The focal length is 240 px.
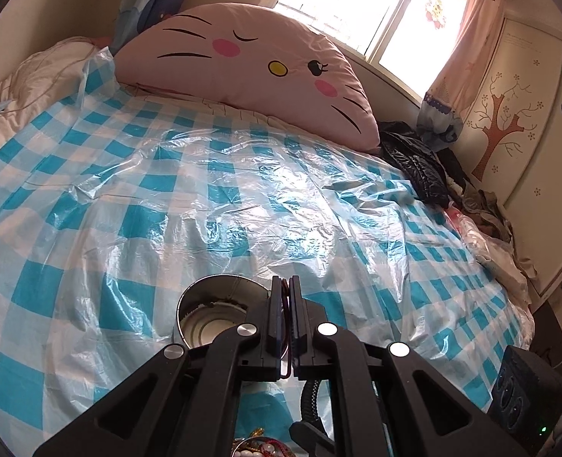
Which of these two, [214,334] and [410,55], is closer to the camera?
[214,334]

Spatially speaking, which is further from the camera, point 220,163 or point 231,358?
point 220,163

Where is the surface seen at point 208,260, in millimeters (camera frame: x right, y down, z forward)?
(-84, 37, 262)

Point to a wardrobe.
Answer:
[527,109]

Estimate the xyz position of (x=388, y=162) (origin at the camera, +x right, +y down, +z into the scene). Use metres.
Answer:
(0.459, -0.280, 0.907)

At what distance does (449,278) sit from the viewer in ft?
1.482

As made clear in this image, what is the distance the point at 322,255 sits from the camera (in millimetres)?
334

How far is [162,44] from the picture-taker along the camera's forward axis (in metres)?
0.499

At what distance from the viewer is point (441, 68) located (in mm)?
897

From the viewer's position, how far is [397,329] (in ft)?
0.922

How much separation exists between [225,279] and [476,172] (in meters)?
1.747

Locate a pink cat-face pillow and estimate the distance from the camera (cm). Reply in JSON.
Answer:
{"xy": [252, 63], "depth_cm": 64.4}

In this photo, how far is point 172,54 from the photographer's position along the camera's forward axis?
53.0 centimetres

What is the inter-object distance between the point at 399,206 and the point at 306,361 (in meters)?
0.670

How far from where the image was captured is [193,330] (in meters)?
0.192

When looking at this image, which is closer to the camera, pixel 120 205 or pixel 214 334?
pixel 214 334

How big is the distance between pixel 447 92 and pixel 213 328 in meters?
1.532

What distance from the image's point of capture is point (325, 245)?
35.2cm

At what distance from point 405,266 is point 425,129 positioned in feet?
4.035

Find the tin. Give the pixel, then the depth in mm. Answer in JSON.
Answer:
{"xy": [191, 314], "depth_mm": 203}
